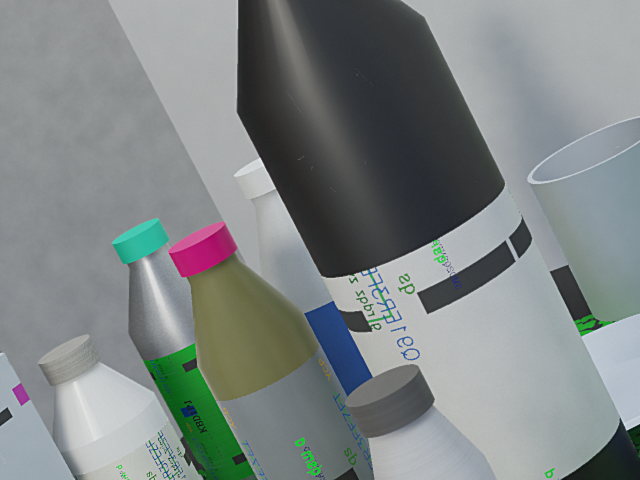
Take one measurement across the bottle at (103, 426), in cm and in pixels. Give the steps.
Physical size ≈ 5.7 cm
Opposite edges: (59, 451), (156, 398)
Size in the image = √((156 - 59)² + (451 - 398)²) = 111 px
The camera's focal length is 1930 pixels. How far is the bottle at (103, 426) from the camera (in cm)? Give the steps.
Distance = focal length × physical size / size in the image = 1930 × 5.7 / 111 = 99.1 cm
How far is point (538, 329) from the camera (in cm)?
80.0
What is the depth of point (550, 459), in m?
0.801
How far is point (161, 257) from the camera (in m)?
1.089
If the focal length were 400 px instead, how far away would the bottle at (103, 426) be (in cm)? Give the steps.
Distance = focal length × physical size / size in the image = 400 × 5.7 / 111 = 20.5 cm
